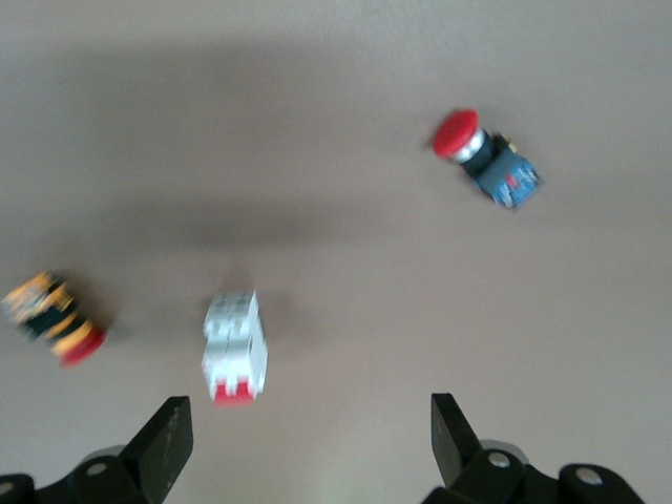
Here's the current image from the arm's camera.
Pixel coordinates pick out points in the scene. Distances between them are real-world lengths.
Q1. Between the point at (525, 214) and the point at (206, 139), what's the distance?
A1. Straight line: 26.1cm.

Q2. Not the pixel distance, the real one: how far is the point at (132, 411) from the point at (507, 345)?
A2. 38.8cm

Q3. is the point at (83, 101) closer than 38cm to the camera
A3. Yes

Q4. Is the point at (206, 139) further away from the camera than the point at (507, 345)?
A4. No

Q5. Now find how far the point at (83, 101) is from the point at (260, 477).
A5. Best guess: 42.8cm.

